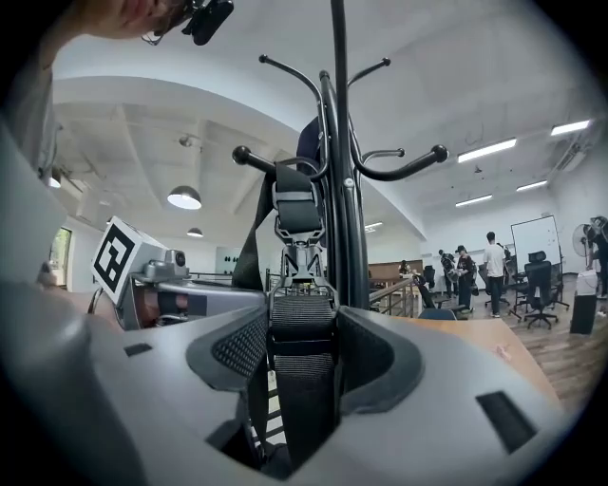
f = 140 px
### At what distance from the camera does the point at column 350, row 291 appear? Give it in centimeters. Answer in a sentence.
By my estimate, the point at column 350, row 291 is 14.3 centimeters from the camera.

### At what distance from the camera does the point at column 253, row 120 appear? Give it in centimeters. Answer in a sentence.
By my estimate, the point at column 253, row 120 is 71.6 centimeters from the camera.

### At what distance from the camera does the point at column 205, row 171 appear? Give it in centimeters. Answer in a sentence.
By my estimate, the point at column 205, row 171 is 273.4 centimeters from the camera.

### At what distance from the camera does the point at column 353, row 353 appear? Give it in centimeters. Answer in a sentence.
By my estimate, the point at column 353, row 353 is 7.1 centimeters from the camera.

